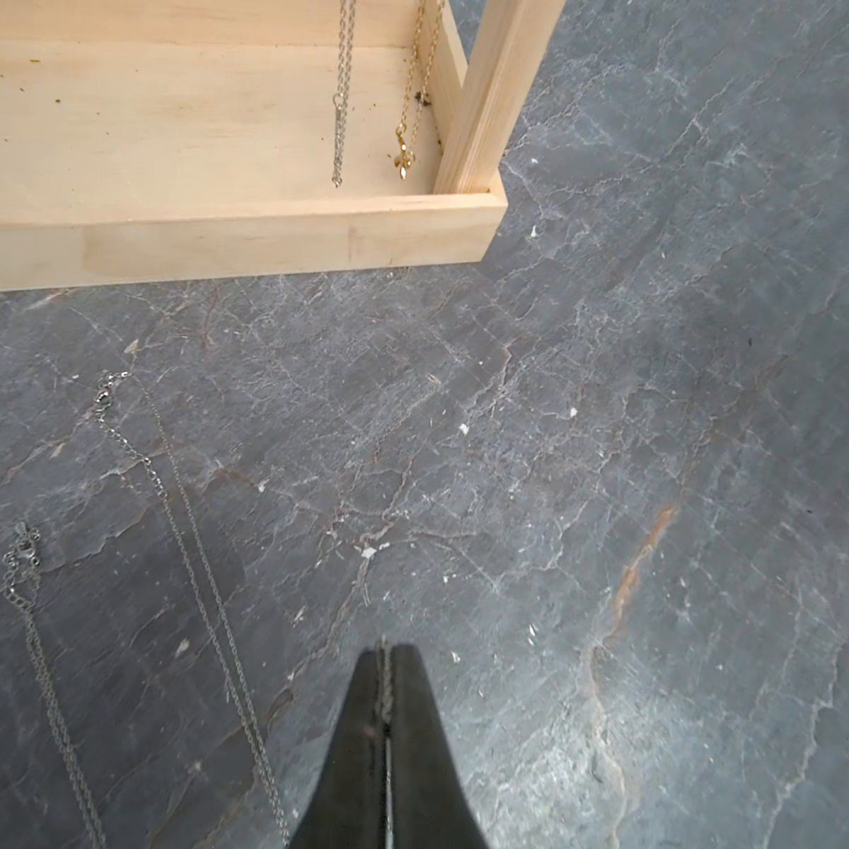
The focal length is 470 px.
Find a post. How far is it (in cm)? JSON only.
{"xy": [512, 33], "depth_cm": 14.9}
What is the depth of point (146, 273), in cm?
20.5
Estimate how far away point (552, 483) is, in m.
0.204
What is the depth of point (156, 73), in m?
0.248
